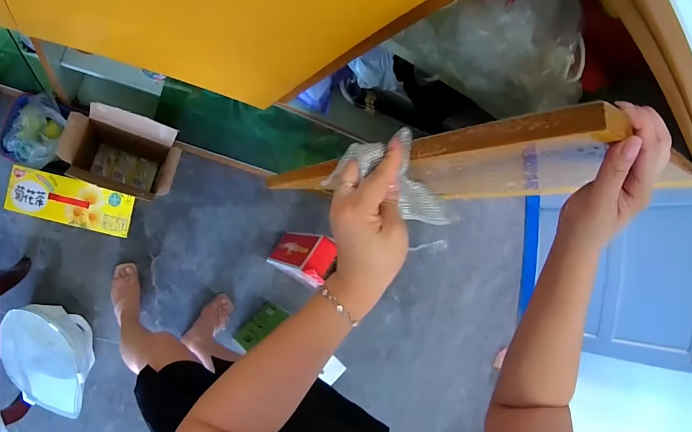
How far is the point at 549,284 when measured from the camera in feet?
0.934

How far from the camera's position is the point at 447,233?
66.41 inches

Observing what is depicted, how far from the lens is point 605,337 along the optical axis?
147.7 cm

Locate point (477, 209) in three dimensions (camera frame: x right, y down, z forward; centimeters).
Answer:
(58.4, -2.7, 168.6)

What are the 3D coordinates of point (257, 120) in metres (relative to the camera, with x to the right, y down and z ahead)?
(-0.253, -0.275, 1.098)

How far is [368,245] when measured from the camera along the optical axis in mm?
307

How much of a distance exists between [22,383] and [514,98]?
1157 millimetres

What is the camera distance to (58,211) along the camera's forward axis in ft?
2.544

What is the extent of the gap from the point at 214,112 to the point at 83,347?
74.3cm

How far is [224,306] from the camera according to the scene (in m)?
1.174

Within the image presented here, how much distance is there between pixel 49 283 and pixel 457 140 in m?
1.202

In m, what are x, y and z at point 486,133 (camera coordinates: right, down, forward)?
(0.095, -0.054, 0.249)

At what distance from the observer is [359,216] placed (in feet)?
0.996

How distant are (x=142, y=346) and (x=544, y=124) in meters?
0.754

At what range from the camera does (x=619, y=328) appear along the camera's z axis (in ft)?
4.669

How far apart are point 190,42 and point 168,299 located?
29.88 inches

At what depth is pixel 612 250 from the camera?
4.624ft

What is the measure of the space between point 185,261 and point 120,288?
0.238m
